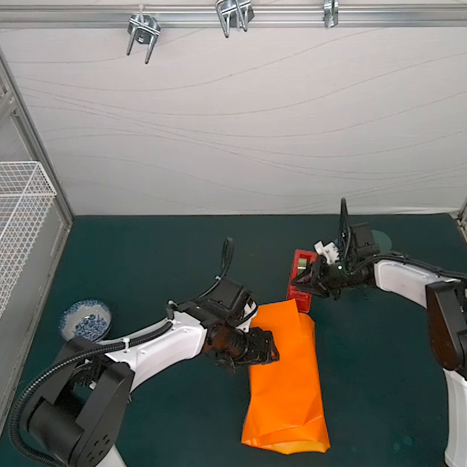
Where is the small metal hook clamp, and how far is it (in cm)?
(331, 18), 80.4 cm
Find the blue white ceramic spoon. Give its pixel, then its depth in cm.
(83, 318), 99.5 cm
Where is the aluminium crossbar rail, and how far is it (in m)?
(234, 11), 0.795 m
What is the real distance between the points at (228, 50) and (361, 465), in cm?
89.5
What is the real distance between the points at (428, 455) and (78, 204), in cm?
110.4
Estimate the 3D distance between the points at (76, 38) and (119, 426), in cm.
81.7
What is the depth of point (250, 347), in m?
0.81
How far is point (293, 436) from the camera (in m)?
0.78
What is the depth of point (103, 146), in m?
1.08
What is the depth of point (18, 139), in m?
1.03
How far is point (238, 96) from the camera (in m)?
0.98
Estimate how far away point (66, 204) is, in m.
1.22
